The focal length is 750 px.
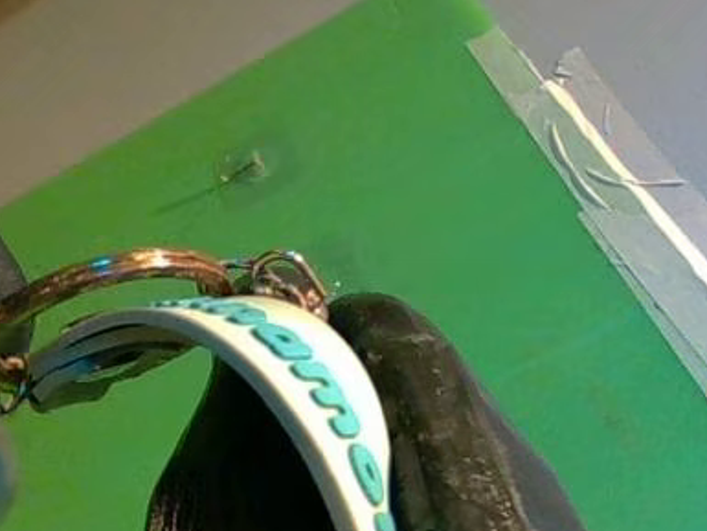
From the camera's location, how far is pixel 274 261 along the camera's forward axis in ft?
0.293

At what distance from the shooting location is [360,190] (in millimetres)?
471

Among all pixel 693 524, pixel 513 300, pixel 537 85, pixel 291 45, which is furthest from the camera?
pixel 291 45

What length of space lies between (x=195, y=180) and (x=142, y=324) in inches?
18.65

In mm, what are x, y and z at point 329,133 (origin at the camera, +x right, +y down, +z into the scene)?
(-17, -91, 512)

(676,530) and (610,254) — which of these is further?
(610,254)

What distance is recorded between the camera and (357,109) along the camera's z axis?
0.517 m

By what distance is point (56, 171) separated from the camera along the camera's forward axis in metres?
0.611

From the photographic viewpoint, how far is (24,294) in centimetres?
8.4

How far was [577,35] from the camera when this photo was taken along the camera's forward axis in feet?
1.633

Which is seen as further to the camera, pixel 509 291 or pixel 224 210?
pixel 224 210

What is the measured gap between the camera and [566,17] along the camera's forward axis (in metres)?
0.511

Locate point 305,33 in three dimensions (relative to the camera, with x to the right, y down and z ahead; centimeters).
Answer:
(-3.9, -18.4, 58.9)

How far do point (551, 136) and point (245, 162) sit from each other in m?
0.205

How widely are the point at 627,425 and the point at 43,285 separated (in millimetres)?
308

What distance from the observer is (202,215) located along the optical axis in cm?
50.5

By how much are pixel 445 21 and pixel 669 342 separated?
0.289 metres

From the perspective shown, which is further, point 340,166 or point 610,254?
point 340,166

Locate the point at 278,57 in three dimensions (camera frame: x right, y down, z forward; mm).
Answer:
(-60, -164, 581)

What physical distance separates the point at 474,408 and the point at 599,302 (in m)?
0.331

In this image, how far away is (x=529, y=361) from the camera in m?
0.372

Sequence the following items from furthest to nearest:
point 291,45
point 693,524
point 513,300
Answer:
1. point 291,45
2. point 513,300
3. point 693,524

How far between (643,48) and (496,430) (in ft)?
1.523
